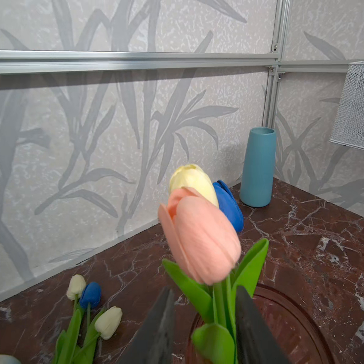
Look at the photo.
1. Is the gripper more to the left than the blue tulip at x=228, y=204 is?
yep
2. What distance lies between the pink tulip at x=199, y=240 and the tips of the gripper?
Something like 2.6 cm.
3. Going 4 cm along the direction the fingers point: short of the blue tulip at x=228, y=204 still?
yep
